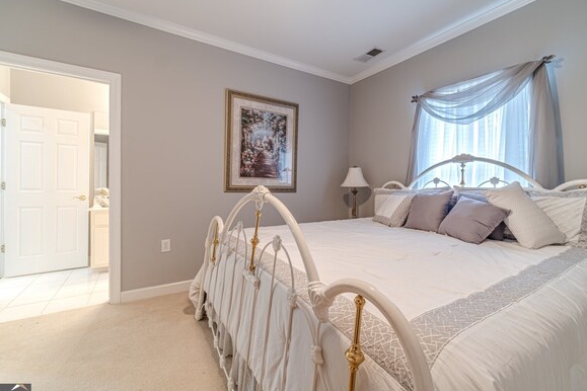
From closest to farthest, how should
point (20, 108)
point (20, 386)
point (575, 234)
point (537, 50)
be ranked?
1. point (20, 386)
2. point (575, 234)
3. point (537, 50)
4. point (20, 108)

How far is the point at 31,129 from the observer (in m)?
2.88

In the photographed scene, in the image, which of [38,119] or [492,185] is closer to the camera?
[492,185]

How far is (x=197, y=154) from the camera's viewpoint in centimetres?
262

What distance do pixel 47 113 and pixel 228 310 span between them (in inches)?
135

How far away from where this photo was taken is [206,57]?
103 inches

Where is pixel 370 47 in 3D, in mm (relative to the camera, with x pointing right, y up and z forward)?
(860, 1667, 2769)

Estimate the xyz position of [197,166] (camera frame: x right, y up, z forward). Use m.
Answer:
(-1.02, 0.31, 2.63)

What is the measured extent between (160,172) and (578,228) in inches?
125

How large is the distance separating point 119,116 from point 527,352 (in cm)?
288

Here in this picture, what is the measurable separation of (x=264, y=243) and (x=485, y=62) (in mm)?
2545

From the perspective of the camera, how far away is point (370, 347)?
2.03 feet

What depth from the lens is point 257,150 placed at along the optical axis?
9.79 ft

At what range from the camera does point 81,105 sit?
329 cm

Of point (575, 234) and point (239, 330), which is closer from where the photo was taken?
point (239, 330)

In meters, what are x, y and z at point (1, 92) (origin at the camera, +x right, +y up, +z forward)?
(-3.19, 1.13, 2.67)

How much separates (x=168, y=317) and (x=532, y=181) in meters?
3.05

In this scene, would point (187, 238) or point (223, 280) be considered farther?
point (187, 238)

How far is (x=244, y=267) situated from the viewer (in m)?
1.31

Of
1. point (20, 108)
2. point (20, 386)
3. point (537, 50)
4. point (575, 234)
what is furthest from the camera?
point (20, 108)

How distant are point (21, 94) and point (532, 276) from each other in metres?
4.89

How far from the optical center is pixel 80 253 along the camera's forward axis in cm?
324

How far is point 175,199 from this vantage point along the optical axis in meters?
2.54
